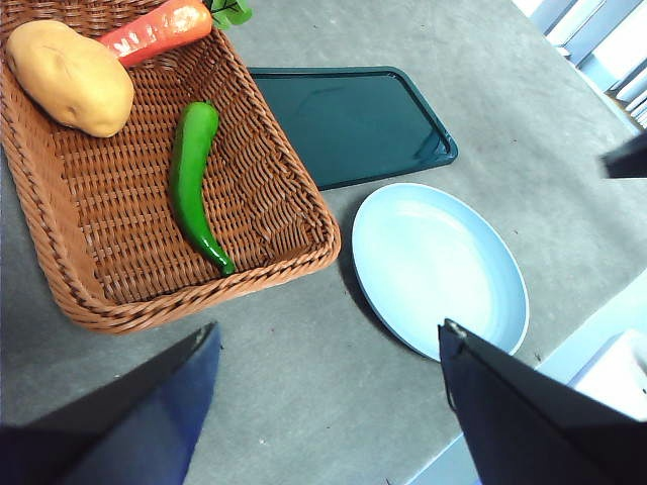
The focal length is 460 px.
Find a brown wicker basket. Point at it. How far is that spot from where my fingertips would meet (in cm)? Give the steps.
Where the fingertips would meet: at (330, 335), depth ≈ 13.3 cm
Brown wicker basket: at (294, 167), depth ≈ 37.3 cm
Ahead = object depth - fingertip depth = 37.3 - 13.3 = 24.0 cm
Right of the fingertips ≈ -2.9 cm
Down from the fingertips ≈ -8.9 cm
Total distance = sqrt(ahead^2 + right^2 + down^2) = sqrt(24.0^2 + (-2.9)^2 + (-8.9)^2) = 25.8 cm
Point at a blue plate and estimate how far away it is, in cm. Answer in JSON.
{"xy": [440, 265], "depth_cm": 46.8}
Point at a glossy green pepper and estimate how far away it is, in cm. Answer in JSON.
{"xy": [190, 181], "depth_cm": 35.6}
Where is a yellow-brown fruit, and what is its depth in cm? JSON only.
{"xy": [70, 77], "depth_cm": 32.0}
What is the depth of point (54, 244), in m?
0.263
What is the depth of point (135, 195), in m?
0.358
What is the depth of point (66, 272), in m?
0.255
